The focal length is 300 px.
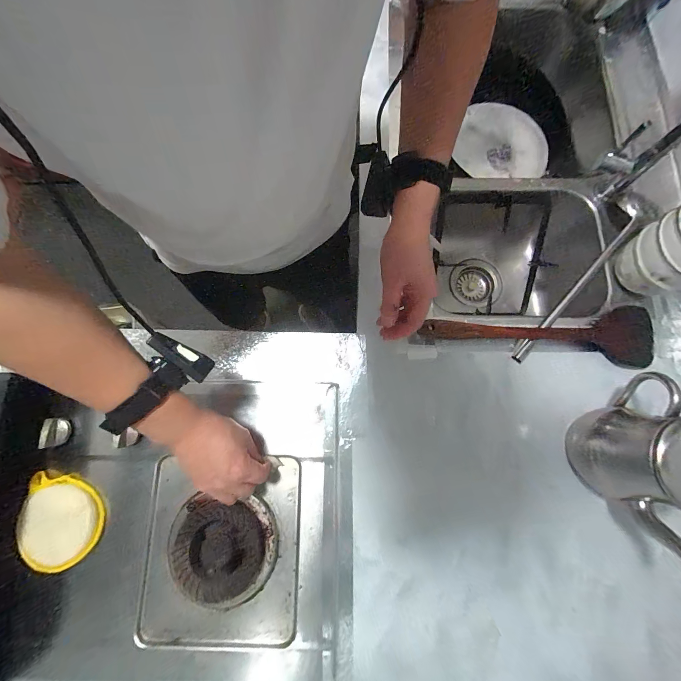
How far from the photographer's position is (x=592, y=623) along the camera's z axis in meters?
0.411

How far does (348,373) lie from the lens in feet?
1.551

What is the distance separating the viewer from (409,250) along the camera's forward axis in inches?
13.06

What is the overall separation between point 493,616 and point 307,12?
65.3 centimetres

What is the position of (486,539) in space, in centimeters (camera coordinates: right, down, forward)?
(20.9, 28.5, 42.8)

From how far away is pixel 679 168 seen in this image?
0.541 meters

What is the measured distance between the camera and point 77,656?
0.395 meters

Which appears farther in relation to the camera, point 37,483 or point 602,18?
point 602,18

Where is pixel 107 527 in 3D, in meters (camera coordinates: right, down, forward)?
(-0.328, 0.264, 0.421)

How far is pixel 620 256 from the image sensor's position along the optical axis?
47.7 centimetres

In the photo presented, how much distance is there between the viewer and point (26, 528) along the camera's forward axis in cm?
40.5

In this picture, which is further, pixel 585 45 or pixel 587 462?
pixel 585 45

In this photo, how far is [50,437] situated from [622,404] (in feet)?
2.649

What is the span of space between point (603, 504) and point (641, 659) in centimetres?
19.9

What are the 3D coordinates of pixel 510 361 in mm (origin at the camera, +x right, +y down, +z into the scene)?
(273, 34, 479)

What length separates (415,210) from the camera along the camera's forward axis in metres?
0.325

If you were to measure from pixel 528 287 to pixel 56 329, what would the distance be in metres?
0.728

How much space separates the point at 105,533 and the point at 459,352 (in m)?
0.581

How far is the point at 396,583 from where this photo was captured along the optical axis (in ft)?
1.367

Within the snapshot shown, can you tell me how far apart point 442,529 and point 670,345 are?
0.460 meters

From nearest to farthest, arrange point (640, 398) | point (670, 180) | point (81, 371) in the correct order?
point (81, 371)
point (640, 398)
point (670, 180)

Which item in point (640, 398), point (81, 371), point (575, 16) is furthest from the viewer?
point (575, 16)
